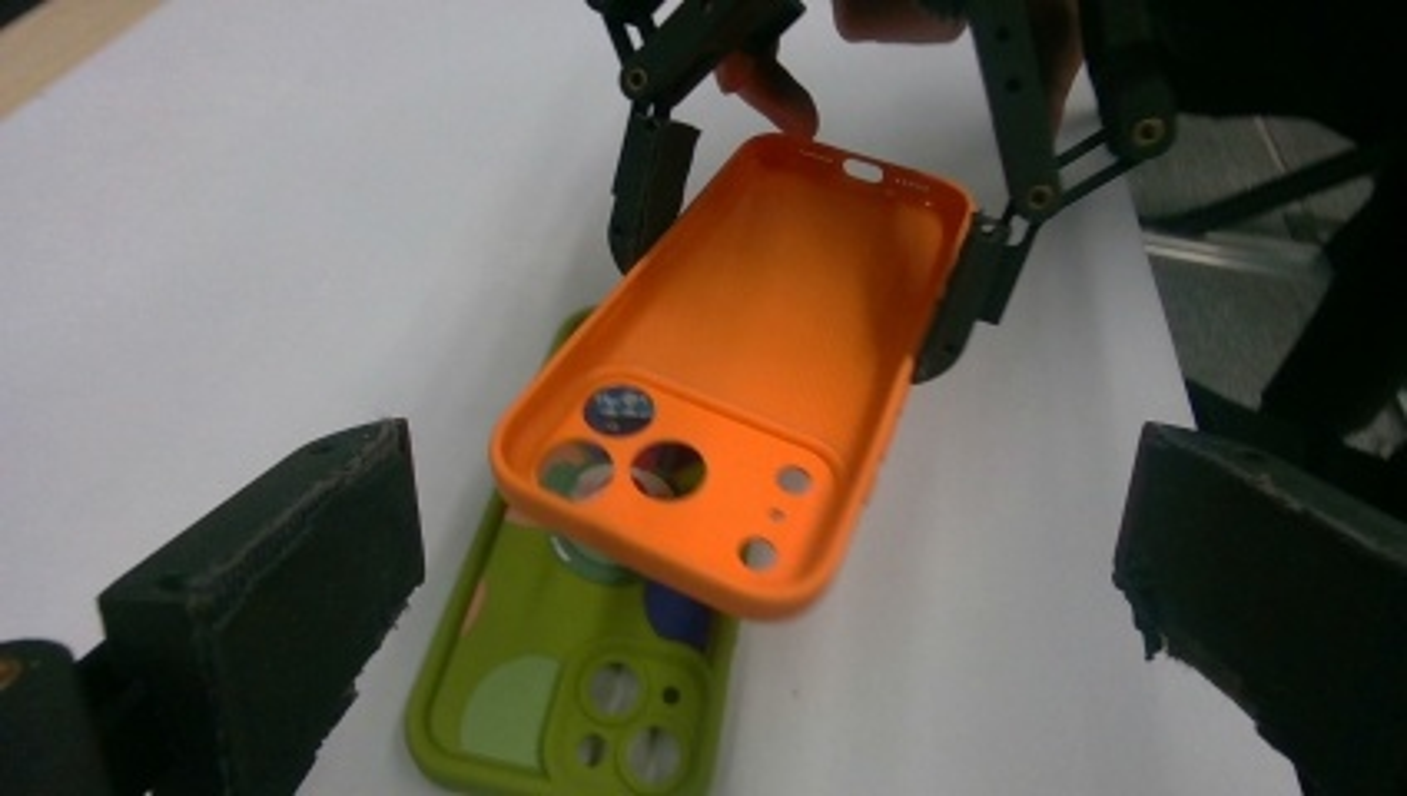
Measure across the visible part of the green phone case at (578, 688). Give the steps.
Physical size ≈ 7.4 cm
Edge pixels: (440, 630), (715, 746)
Size in the image = √((715 - 440)² + (746 - 630)²) = 298 px
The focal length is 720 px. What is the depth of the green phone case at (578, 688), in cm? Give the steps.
Distance from the camera = focal length × physical size / size in the image = 720 × 7.4 / 298 = 17.9 cm
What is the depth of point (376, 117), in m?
0.331
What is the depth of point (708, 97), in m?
0.349
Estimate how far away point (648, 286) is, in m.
0.179
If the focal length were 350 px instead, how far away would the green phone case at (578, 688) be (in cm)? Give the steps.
Distance from the camera = focal length × physical size / size in the image = 350 × 7.4 / 298 = 8.7 cm
